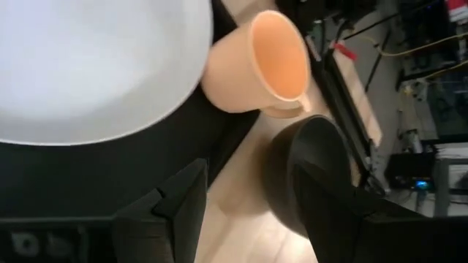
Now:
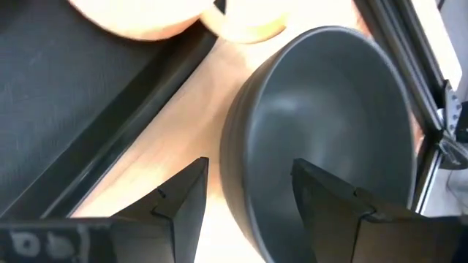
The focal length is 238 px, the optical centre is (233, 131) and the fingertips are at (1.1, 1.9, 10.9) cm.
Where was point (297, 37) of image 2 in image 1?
[304, 119]
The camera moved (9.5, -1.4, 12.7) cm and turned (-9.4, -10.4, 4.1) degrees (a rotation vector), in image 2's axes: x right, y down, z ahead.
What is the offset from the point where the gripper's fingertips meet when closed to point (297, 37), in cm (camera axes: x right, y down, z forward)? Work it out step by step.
Match in image 1: (304, 119)
Lens distortion: small
Corrected for the turn = (304, 119) rotated by (9.4, 10.4, -4.1) degrees = (354, 69)
Shift in x = 354 - 297 = 57 px
Pixels from centre = 354 - 233 = 121 px
Depth = (focal length · move right - pixels from centre · move ahead) / shift = (238 · 9.5 - 121 · 12.7) / 57 = (2261 - 1536.7) / 57 = 724.3 / 57 = 12.7 cm
Right of the camera = (x - centre x) · depth / focal length = (297 - 233) · 12.7 / 238 = 3.4 cm
Down from the camera = (y - centre y) · depth / focal length = (37 - 131) · 12.7 / 238 = -5.0 cm
Offset = (right, down, depth) - fingertips = (3.4, -5.0, 12.7) - (1.1, 1.9, 10.9) = (2.3, -6.9, 1.8) cm
Is that point where the fingertips would close? no
